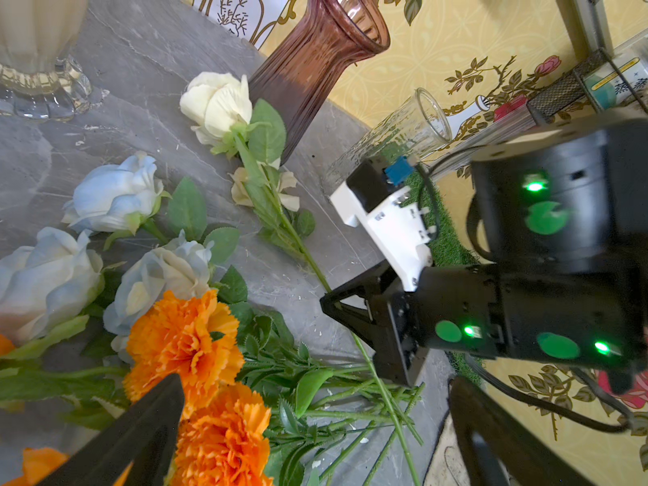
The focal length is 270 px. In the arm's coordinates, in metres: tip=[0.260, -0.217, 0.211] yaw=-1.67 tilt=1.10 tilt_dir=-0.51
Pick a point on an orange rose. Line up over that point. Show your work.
Orange rose: pixel (43, 459)
Spot straight below the gripper: (222, 389)
Offset right in the picture ≈ -0.068 m
Offset up in the picture ≈ -0.025 m
Picture right, in the arm's axes = (cos(yaw), sin(yaw)) = (cos(-1.67), sin(-1.67)) = (-0.099, -0.995)
Picture up, in the arm's axes = (-sin(yaw), cos(yaw)) = (0.995, -0.099)
Move = offset right · picture right + offset up · picture up = -0.068 · (-0.099, -0.995) + (-0.025) · (0.995, -0.099) = (-0.018, 0.070) m
Target = tip + move = (0.260, -0.217) + (-0.018, 0.070) = (0.242, -0.147) m
Distance to move = √((-0.018)² + 0.070²) = 0.072 m
Lined up to begin with (within 0.02 m)? 0.072 ≥ 0.02, so no
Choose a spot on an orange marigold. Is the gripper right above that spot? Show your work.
Orange marigold: pixel (170, 345)
Spot straight below the gripper: (222, 389)
Offset right in the picture ≈ -0.030 m
Offset up in the picture ≈ 0.020 m
Picture right, in the arm's axes = (cos(yaw), sin(yaw)) = (cos(-1.67), sin(-1.67)) = (-0.099, -0.995)
Picture up, in the arm's axes = (-sin(yaw), cos(yaw)) = (0.995, -0.099)
Move = offset right · picture right + offset up · picture up = -0.030 · (-0.099, -0.995) + 0.020 · (0.995, -0.099) = (0.023, 0.028) m
Target = tip + move = (0.260, -0.217) + (0.023, 0.028) = (0.283, -0.189) m
Distance to move = √(0.023² + 0.028²) = 0.036 m
Lined up (within 0.02 m)? 0.036 ≥ 0.02, so no
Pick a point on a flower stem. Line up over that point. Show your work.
Flower stem: pixel (149, 225)
Spot straight below the gripper: (222, 389)
Offset right in the picture ≈ -0.051 m
Offset up in the picture ≈ 0.127 m
Picture right, in the arm's axes = (cos(yaw), sin(yaw)) = (cos(-1.67), sin(-1.67)) = (-0.099, -0.995)
Picture up, in the arm's axes = (-sin(yaw), cos(yaw)) = (0.995, -0.099)
Move = offset right · picture right + offset up · picture up = -0.051 · (-0.099, -0.995) + 0.127 · (0.995, -0.099) = (0.131, 0.038) m
Target = tip + move = (0.260, -0.217) + (0.131, 0.038) = (0.391, -0.179) m
Distance to move = √(0.131² + 0.038²) = 0.136 m
Lined up to begin with (within 0.02 m)? 0.136 ≥ 0.02, so no
